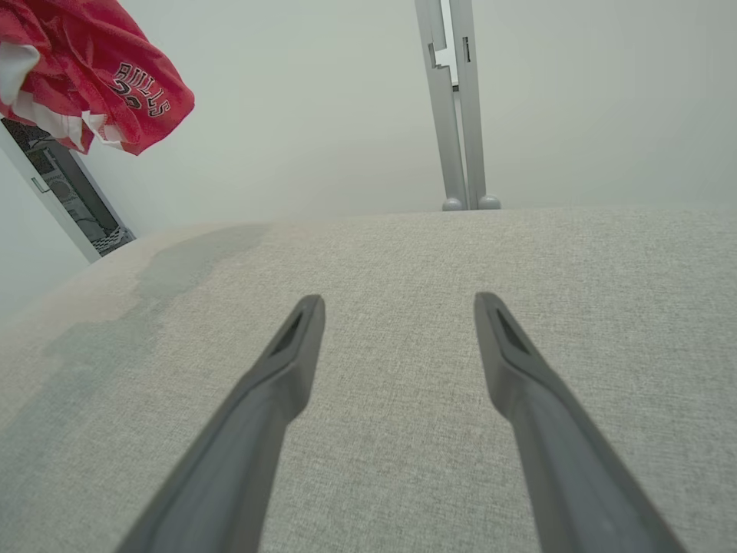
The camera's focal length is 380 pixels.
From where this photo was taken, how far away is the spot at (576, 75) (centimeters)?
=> 53.3 centimeters
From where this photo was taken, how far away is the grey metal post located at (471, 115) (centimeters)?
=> 62.3 centimeters
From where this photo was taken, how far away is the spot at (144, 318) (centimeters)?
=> 37.0 centimeters
